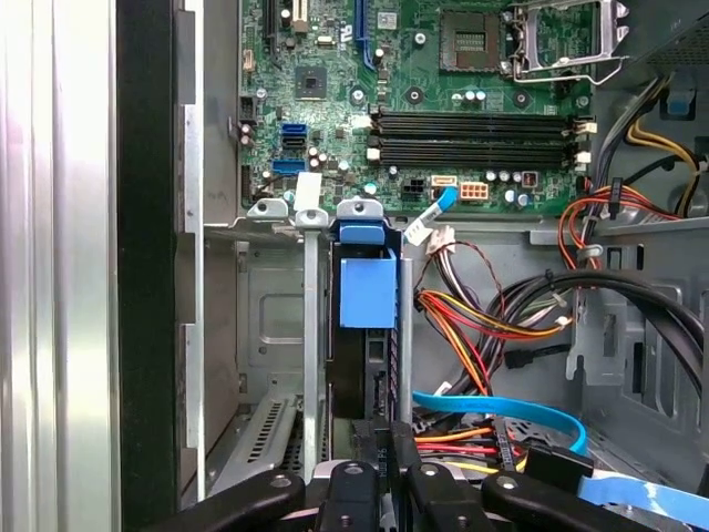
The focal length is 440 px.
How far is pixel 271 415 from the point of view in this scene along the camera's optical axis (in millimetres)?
275

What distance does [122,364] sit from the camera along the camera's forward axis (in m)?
0.147

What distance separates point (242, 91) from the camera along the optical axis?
0.298 meters

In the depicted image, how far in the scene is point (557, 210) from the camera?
0.308m

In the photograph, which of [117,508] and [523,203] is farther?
[523,203]

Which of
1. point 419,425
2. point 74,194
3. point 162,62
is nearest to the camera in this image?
point 162,62

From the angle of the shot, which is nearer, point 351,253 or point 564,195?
point 351,253

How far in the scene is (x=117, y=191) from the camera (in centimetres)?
14.5

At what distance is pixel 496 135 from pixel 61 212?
0.315 metres

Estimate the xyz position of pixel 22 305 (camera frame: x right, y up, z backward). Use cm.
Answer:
(-24.3, -2.5, -31.7)

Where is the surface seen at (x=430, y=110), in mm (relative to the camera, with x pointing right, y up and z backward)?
(52, 112, -302)

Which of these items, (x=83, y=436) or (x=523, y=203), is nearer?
(x=523, y=203)

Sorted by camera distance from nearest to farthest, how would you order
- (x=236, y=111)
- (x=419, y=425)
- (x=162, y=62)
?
(x=162, y=62)
(x=419, y=425)
(x=236, y=111)

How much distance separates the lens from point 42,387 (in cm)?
31.9

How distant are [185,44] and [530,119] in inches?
9.32

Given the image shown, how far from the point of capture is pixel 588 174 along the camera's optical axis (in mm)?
309

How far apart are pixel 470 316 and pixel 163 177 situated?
18.0 centimetres

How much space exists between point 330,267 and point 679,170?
0.300m

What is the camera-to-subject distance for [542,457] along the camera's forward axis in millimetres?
120

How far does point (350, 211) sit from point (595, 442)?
24.3 centimetres

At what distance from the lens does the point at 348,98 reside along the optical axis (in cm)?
30.1

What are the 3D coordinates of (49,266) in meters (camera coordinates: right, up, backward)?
(-0.223, 0.004, -0.317)

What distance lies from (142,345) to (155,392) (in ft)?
0.055
